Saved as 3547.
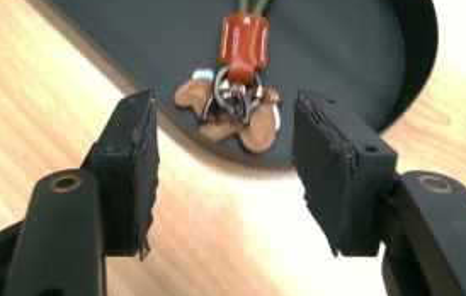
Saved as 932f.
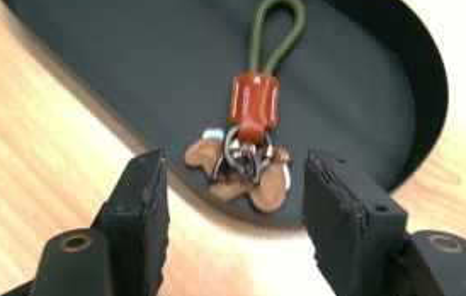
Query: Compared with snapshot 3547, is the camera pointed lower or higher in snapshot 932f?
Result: higher
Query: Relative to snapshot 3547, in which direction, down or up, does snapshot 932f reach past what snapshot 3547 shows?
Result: up
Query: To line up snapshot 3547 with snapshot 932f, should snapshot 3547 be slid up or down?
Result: down
